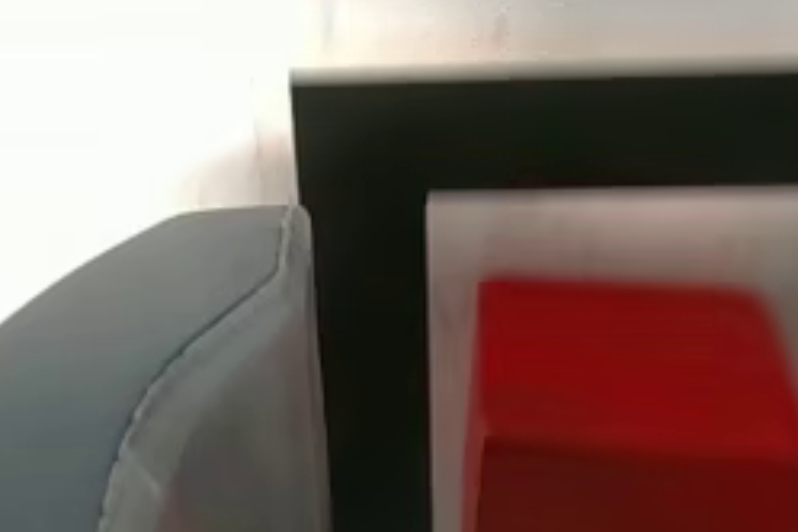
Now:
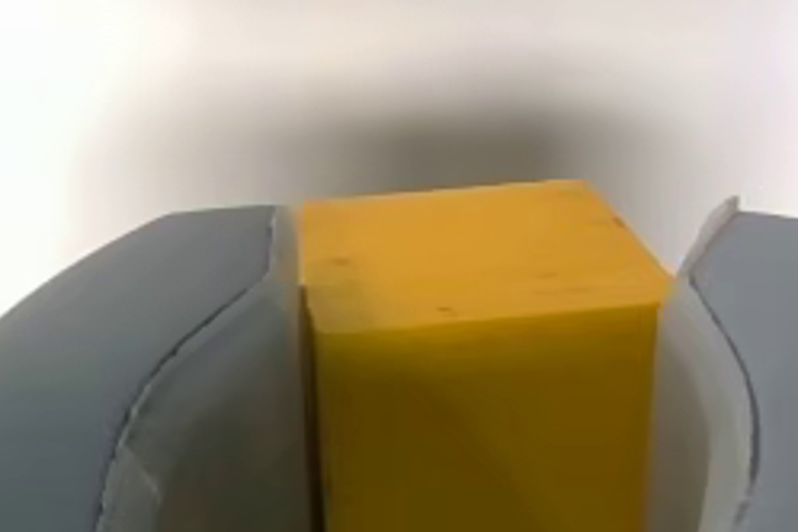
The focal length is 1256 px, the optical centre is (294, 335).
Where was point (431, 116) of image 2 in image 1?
out of view
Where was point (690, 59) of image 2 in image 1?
out of view
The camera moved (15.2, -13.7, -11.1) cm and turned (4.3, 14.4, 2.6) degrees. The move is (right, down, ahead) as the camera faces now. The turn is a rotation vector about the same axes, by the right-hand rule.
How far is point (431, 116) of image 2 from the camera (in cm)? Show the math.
Same point in image 1: out of view, so can't triangulate
Depth ~ 22.8 cm
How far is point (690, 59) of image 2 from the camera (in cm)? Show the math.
Same point in image 1: out of view, so can't triangulate
Depth ~ 22.9 cm
